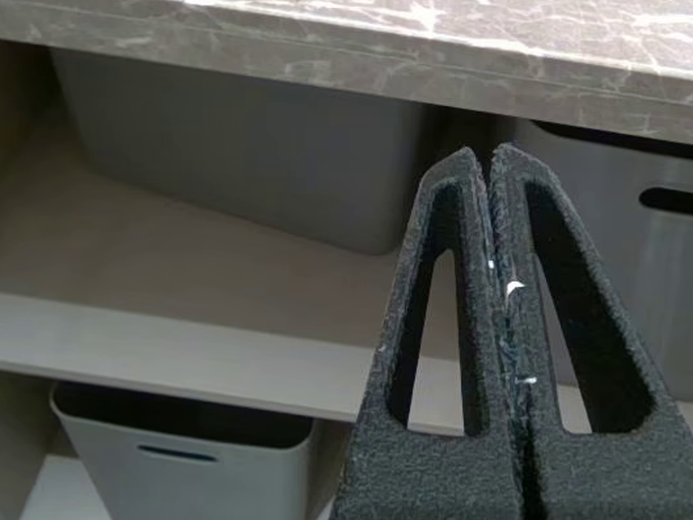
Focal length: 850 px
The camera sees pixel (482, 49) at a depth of 341 mm.
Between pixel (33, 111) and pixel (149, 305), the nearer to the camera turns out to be pixel (149, 305).
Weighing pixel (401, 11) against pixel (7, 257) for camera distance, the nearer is pixel (401, 11).
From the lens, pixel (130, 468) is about 856 mm away.
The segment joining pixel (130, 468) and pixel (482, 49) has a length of 646 mm.
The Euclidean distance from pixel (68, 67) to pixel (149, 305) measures 210 mm.
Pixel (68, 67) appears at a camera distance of 712 mm.
